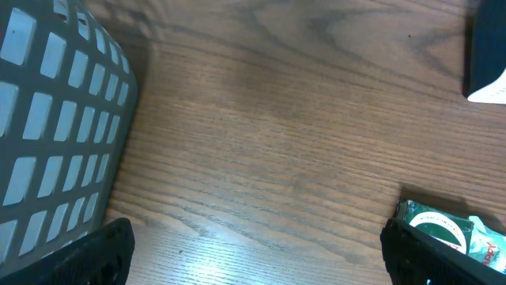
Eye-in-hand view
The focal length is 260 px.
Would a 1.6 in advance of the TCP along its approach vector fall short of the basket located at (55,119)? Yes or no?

Yes.

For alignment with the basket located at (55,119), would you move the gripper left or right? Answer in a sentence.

To bring the tool in line with the basket located at (55,119), nudge it left.

